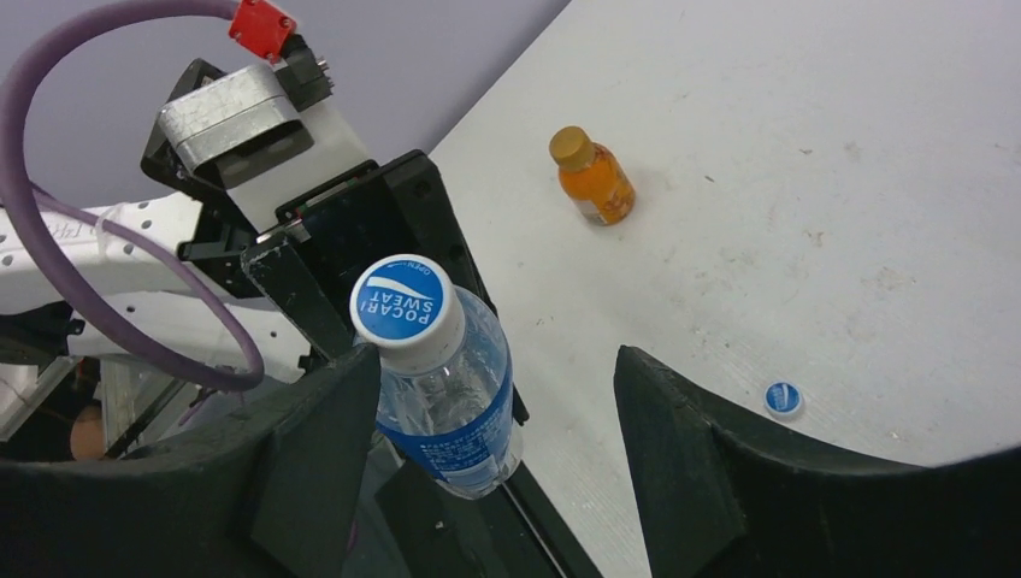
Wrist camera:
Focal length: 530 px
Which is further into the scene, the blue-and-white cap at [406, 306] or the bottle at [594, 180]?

the bottle

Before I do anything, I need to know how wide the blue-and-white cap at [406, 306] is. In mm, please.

27 millimetres

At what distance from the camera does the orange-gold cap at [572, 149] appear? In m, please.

0.509 metres

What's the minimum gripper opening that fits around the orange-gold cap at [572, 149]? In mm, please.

39 millimetres

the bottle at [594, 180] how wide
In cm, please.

6.0 centimetres

